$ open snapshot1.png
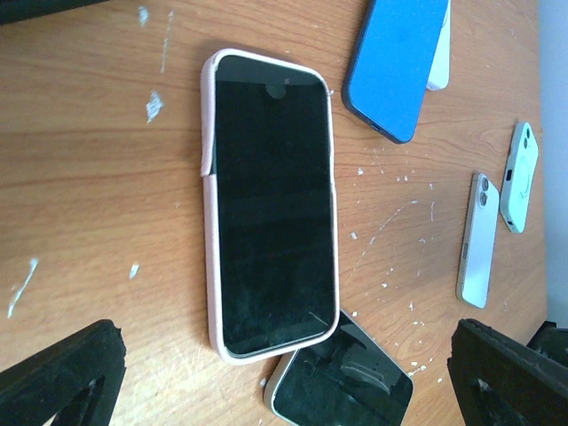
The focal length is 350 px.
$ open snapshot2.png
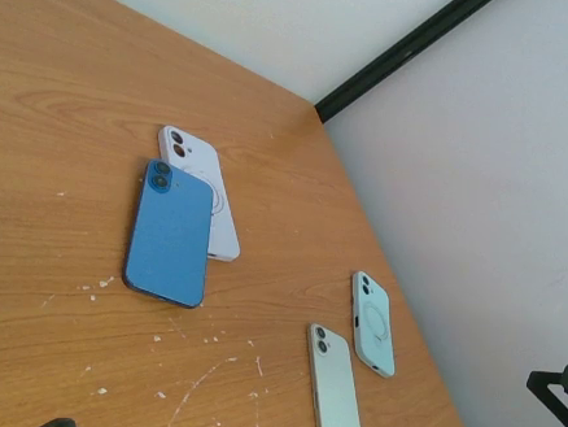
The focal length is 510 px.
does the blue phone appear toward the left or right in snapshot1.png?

right

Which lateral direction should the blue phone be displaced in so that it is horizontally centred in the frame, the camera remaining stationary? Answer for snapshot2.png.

right

